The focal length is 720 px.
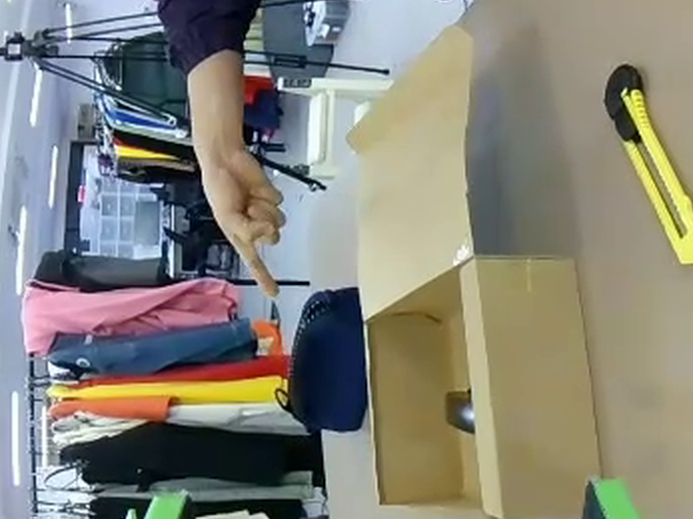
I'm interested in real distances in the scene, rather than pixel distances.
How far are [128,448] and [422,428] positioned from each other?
5.106 ft

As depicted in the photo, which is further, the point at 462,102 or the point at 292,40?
the point at 292,40

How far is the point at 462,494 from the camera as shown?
2.229ft

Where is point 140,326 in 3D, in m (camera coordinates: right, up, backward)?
(-0.652, -0.207, -2.226)

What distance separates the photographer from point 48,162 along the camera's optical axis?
206.27 inches

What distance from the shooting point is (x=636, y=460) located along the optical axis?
17.23 inches

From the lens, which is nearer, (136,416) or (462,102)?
(462,102)

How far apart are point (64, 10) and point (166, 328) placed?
452.5 cm

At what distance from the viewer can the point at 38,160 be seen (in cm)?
521.7

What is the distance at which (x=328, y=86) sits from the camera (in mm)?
3010

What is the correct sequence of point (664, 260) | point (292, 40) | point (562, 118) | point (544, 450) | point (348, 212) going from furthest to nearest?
point (292, 40) > point (348, 212) > point (562, 118) > point (544, 450) > point (664, 260)

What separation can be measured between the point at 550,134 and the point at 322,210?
2.095 ft

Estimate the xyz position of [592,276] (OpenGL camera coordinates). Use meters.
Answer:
(0.175, -0.011, -0.496)

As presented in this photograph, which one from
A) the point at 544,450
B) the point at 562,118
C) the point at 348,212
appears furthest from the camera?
the point at 348,212

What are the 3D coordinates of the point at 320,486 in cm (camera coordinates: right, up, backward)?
(-8.7, -72.5, -224.3)

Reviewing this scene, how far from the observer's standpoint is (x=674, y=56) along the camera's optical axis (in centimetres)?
40.8

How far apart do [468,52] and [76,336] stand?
191.4 cm

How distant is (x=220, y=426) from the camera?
207.0 centimetres

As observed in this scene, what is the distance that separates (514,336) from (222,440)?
176.2 cm

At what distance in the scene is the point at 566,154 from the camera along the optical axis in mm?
527

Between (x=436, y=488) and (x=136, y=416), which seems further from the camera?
(x=136, y=416)

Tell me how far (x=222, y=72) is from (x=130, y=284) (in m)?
1.72

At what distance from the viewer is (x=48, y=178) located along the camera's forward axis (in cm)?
522.4
